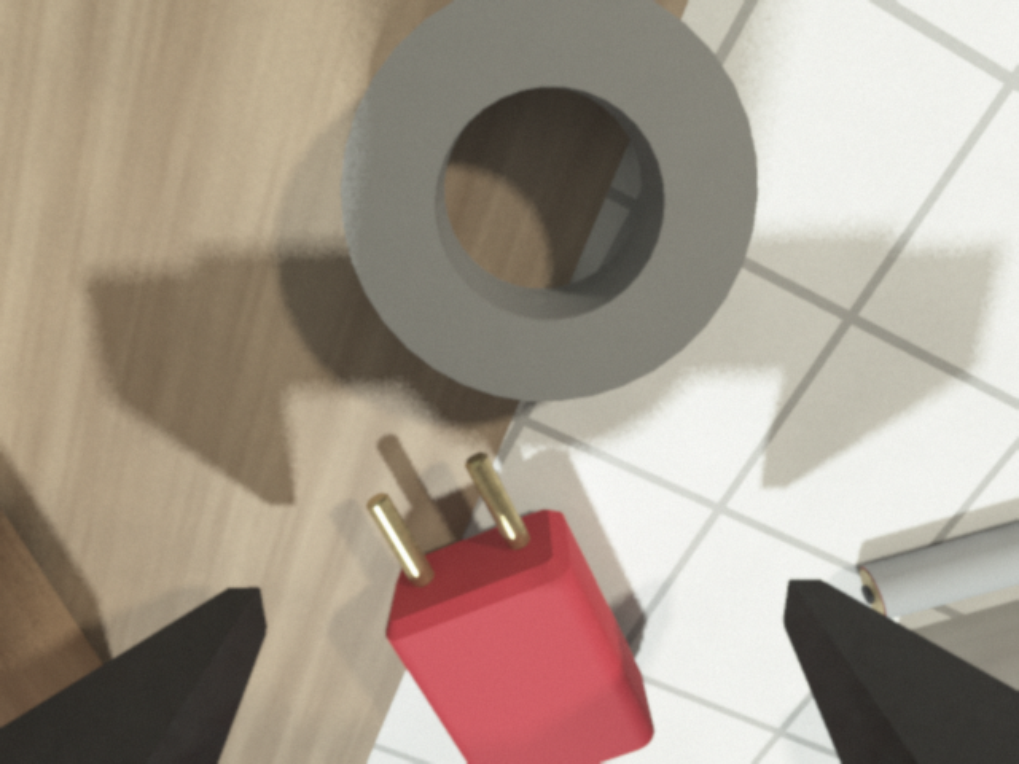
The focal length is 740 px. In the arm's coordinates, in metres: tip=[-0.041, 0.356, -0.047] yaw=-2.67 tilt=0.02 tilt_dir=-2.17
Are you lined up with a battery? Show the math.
Battery: at (943, 573)
Where the gripper would land: (520, 532)
Error right in the picture ≈ 0.078 m
Error up in the picture ≈ -0.005 m
Picture right, in the arm's axes = (cos(yaw), sin(yaw)) = (cos(-2.67), sin(-2.67)) = (-0.891, -0.454)
Picture up, in the arm's axes = (-sin(yaw), cos(yaw)) = (0.454, -0.891)
Move = error right × picture right + error up × picture up = 0.078 × (-0.891, -0.454) + (-0.005) × (0.454, -0.891) = (-0.072, -0.031) m
Goal = tip + move = (-0.041, 0.356) + (-0.072, -0.031) = (-0.113, 0.325) m
Distance to move = √((-0.072)² + (-0.031)²) = 0.078 m
Lined up (within 0.02 m)? 0.078 ≥ 0.02, so no
